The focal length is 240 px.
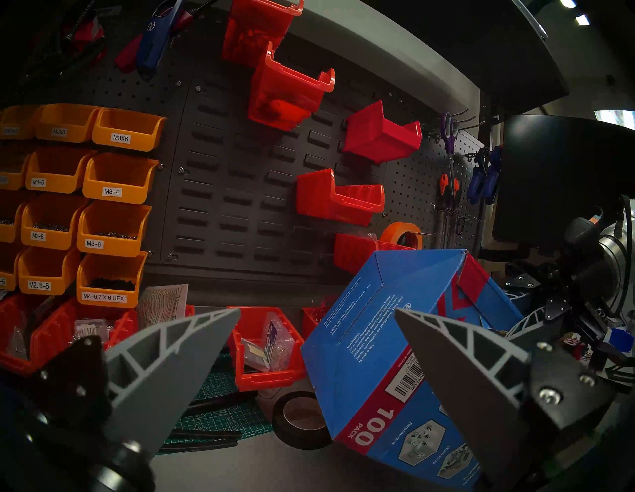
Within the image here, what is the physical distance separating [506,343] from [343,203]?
31.4 cm

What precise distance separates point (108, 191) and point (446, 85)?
3.550 feet

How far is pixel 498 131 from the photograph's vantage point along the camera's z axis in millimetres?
779

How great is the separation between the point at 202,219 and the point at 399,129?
0.395 metres

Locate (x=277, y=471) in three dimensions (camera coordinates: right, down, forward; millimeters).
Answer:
(-53, 300, 276)

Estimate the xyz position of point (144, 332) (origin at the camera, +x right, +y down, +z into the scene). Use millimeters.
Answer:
(-57, 28, 73)

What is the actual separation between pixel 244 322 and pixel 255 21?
486mm

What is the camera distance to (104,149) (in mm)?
317

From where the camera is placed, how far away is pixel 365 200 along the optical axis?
1.368 ft

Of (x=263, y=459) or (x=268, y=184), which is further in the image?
(x=268, y=184)

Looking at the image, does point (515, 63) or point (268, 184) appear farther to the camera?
point (515, 63)

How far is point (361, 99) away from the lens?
1.762 feet

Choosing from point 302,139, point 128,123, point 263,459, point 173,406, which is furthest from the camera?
point 302,139

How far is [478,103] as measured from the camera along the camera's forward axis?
2.990ft

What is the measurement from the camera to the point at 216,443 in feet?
0.979

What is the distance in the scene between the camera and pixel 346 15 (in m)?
0.605

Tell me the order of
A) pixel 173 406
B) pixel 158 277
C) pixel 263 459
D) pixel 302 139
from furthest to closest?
pixel 302 139 > pixel 158 277 > pixel 263 459 > pixel 173 406

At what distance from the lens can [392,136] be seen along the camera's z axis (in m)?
0.420

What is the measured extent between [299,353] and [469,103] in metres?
1.134

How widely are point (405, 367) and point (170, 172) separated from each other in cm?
44.2

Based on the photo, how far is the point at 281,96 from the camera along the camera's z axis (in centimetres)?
32.5

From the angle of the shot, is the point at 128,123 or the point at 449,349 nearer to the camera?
the point at 449,349

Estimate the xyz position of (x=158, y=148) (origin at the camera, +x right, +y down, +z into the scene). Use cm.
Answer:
(-26.8, -16.7, 37.5)
